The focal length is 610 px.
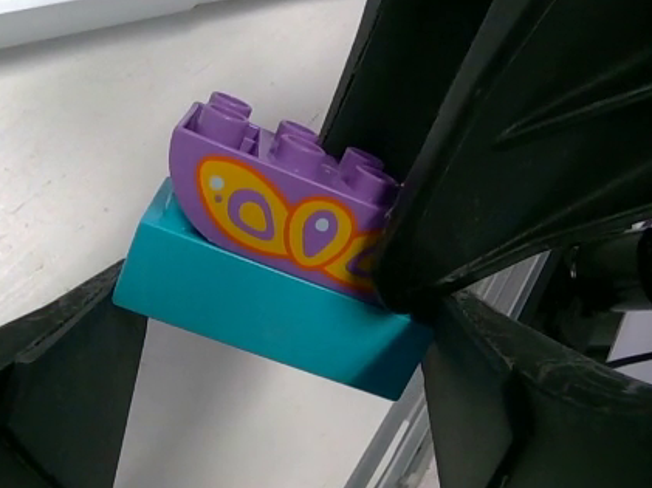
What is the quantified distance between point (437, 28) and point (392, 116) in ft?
0.071

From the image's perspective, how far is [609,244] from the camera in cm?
46.9

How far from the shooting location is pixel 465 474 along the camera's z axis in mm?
104

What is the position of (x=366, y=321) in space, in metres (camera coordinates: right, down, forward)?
(0.008, 0.016, 0.125)

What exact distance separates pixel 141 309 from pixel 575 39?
3.65 inches

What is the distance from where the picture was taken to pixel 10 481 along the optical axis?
0.080 m

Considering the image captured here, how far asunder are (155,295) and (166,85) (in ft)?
0.676

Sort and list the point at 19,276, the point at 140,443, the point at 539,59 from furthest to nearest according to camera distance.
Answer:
1. the point at 140,443
2. the point at 19,276
3. the point at 539,59

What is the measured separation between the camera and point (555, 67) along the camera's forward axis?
3.83 inches

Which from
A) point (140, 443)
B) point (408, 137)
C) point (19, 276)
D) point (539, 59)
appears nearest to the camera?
point (539, 59)

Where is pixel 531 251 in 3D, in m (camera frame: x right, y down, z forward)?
(0.039, 0.001, 0.116)

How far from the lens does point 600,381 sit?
7.9cm

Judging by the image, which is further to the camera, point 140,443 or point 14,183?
point 140,443

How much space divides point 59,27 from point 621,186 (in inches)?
9.33

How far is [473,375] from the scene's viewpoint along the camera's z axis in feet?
0.321

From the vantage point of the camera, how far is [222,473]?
0.296 meters

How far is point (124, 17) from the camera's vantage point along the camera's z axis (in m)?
0.280

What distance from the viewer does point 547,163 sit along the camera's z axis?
0.108 metres

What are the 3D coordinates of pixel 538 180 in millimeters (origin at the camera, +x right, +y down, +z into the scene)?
(38, -11, 109)

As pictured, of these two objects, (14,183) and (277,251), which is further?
(14,183)

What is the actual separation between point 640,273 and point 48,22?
16.27 inches

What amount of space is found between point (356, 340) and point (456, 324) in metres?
0.025
